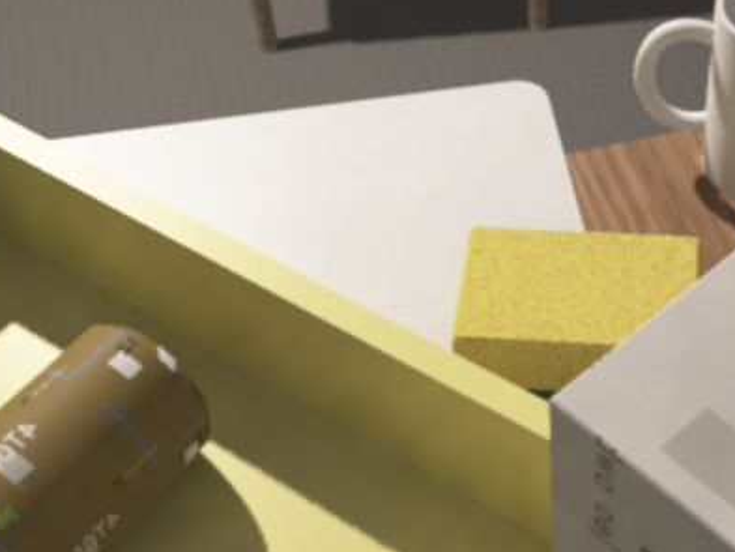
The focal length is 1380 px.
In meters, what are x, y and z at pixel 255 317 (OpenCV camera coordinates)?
(-0.047, 0.017, 0.591)

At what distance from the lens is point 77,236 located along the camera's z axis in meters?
0.656

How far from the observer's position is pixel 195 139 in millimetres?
747

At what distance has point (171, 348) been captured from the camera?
0.647 m

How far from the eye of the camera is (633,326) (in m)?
0.576

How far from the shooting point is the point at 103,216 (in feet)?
2.040

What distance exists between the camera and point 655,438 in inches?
13.12

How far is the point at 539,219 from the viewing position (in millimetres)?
680

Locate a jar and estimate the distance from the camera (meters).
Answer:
(8,517), 0.520 meters

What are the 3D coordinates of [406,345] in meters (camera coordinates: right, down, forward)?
(0.015, 0.027, 0.539)

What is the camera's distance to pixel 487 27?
1953 millimetres
